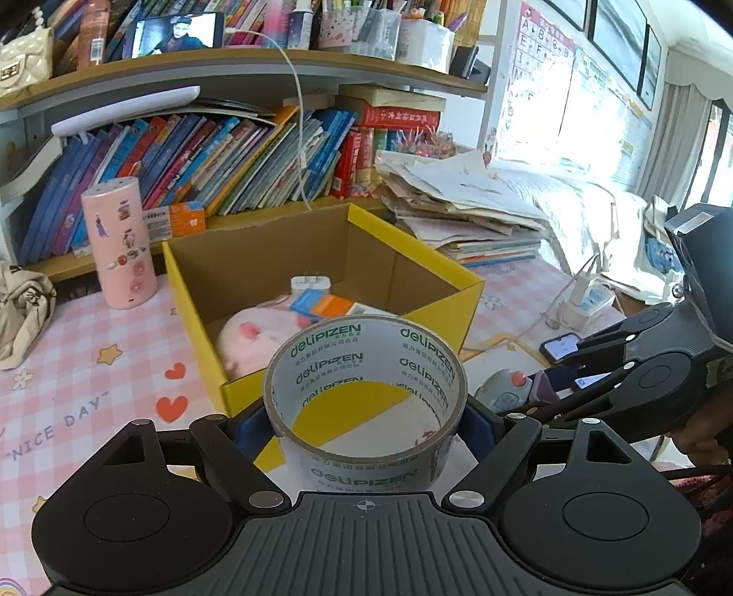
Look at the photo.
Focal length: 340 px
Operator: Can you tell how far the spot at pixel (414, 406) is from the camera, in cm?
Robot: 32.7 cm
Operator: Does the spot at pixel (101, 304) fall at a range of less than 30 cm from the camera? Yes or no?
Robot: no
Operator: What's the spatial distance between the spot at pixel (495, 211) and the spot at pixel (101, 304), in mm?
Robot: 621 mm
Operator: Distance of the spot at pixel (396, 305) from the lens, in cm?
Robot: 41.0 cm
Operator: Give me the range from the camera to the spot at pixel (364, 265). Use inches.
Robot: 17.3 in
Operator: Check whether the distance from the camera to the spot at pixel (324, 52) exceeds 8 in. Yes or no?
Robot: yes
